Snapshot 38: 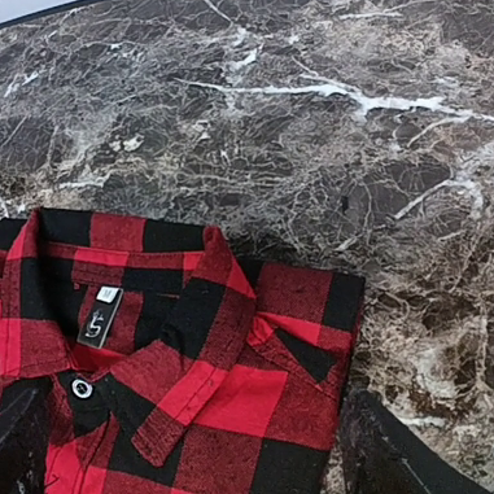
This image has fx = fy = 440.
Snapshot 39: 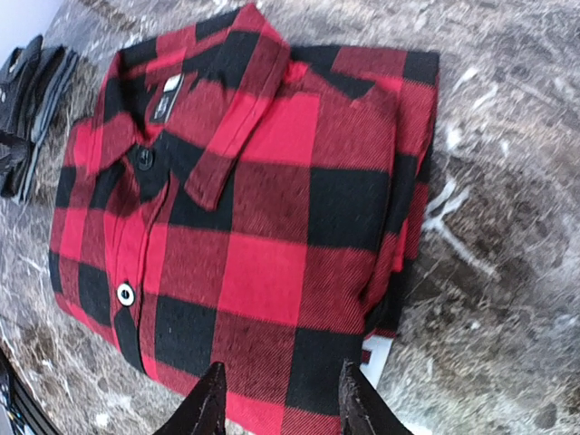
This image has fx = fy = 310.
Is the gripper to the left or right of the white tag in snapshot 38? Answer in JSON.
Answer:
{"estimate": "right"}
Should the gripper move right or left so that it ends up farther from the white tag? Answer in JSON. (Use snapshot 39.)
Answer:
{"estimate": "left"}
